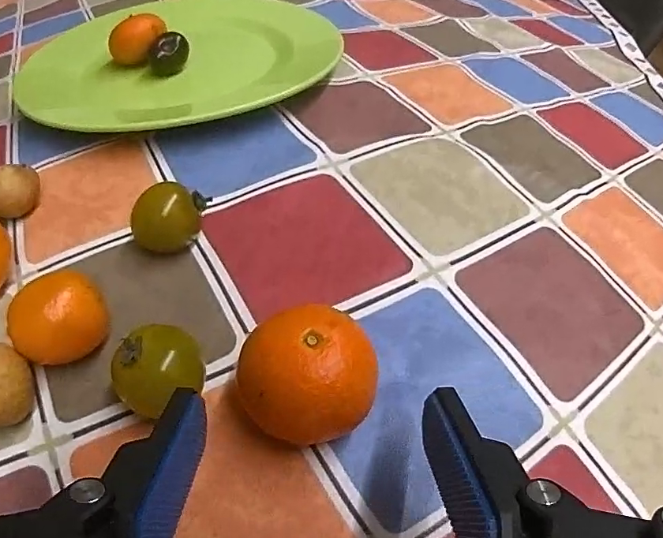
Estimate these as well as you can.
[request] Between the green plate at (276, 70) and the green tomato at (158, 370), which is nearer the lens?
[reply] The green tomato.
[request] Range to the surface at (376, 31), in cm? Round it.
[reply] 36 cm.
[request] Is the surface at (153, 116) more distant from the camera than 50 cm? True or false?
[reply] False.
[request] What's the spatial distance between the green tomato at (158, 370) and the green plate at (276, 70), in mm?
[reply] 215 mm.
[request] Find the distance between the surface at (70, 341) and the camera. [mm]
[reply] 135 mm.
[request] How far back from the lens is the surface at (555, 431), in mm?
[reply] 144 mm.
